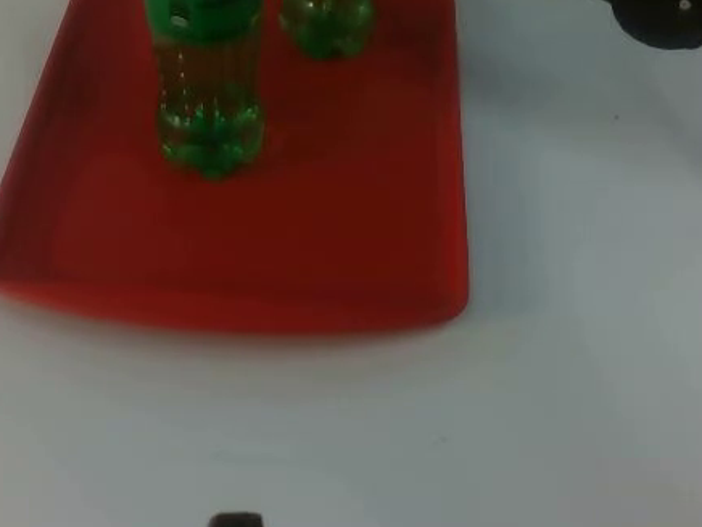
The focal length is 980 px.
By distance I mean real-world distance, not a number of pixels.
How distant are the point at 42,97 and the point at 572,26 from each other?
358mm

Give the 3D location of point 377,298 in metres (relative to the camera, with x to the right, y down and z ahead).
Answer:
(0.014, 0.018, 0.513)

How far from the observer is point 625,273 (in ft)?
1.783

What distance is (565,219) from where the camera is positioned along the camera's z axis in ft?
1.863

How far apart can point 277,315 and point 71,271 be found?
11.9 cm

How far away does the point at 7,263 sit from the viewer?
0.501 meters

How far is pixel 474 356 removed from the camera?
49.6cm

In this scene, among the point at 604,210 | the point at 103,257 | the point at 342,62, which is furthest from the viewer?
the point at 342,62

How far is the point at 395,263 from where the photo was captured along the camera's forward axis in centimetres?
53.1

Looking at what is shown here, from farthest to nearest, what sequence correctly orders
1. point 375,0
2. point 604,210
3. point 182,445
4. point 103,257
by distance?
point 375,0 > point 604,210 > point 103,257 > point 182,445

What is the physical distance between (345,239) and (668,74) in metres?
0.267

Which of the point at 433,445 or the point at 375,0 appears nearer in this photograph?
the point at 433,445

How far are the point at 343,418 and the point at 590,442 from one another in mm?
115

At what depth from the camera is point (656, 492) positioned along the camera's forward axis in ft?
1.482

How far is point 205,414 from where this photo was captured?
0.460 m

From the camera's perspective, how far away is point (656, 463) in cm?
46.2

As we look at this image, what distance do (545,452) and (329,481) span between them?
0.102m

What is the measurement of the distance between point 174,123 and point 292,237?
91mm

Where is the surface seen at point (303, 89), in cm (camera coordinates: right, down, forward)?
(-3.0, -10.9, 62.6)

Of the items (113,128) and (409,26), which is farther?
(409,26)

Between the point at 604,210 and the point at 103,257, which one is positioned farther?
the point at 604,210

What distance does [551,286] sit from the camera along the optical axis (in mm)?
533

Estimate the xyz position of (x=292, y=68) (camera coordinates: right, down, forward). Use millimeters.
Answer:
(-38, -125, 641)
